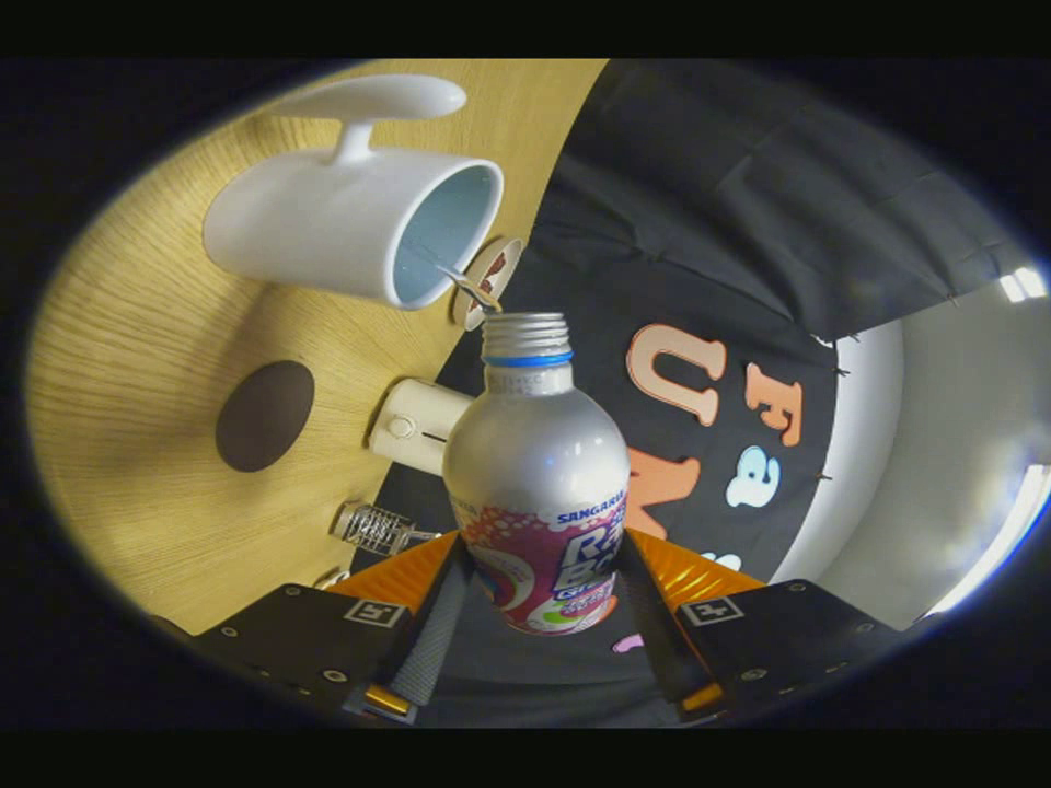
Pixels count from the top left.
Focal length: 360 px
In reality, the silver bottle is 59 millimeters wide.
From the lens, the white cup at pixel (337, 220) is about 75 millimeters away.
Between the silver bottle and the dark brown round coaster, the one that comes first in depth is the silver bottle.
